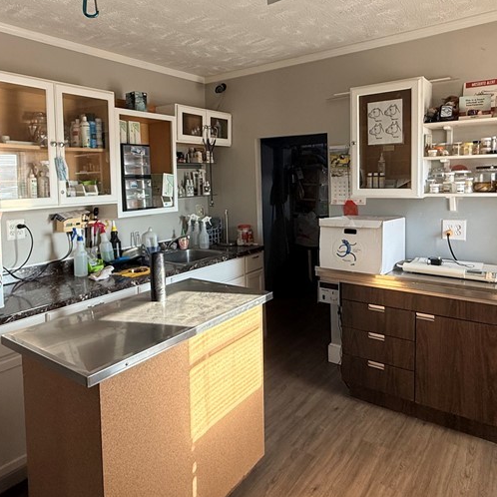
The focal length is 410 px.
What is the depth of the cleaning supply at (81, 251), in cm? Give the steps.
Opposite edges: (79, 231), (81, 277)
Actual size ≈ 32.2 cm
Size in the image = √((81 - 79)² + (277 - 231)²) = 46 px
Distance = focal length × actual size / size in the image = 410 × 32.2 / 46 = 287.0 cm
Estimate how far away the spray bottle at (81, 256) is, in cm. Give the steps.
Opposite edges: (79, 230), (81, 278)
Actual size ≈ 33.4 cm
Size in the image = √((81 - 79)² + (278 - 230)²) = 48 px
Distance = focal length × actual size / size in the image = 410 × 33.4 / 48 = 285.3 cm
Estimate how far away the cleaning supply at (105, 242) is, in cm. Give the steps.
Opposite edges: (103, 226), (110, 263)
Actual size ≈ 26.7 cm
Size in the image = √((110 - 103)² + (263 - 226)²) = 38 px
Distance = focal length × actual size / size in the image = 410 × 26.7 / 38 = 288.1 cm
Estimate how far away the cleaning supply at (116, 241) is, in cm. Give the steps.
Opposite edges: (111, 225), (119, 257)
Actual size ≈ 24.9 cm
Size in the image = √((119 - 111)² + (257 - 225)²) = 33 px
Distance = focal length × actual size / size in the image = 410 × 24.9 / 33 = 309.4 cm
